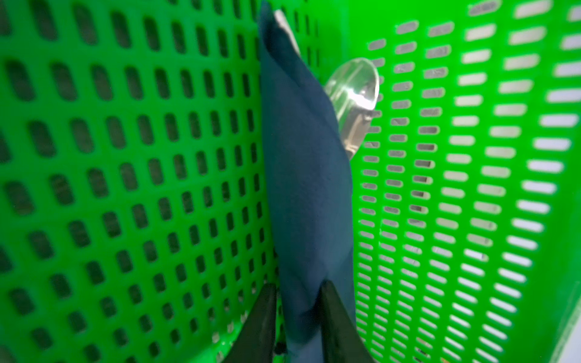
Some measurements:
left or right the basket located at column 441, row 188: Right.
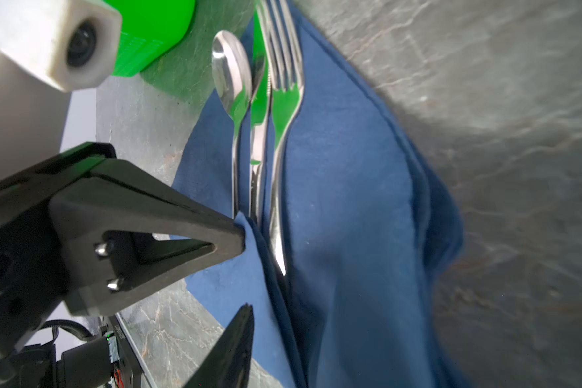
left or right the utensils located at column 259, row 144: Left.
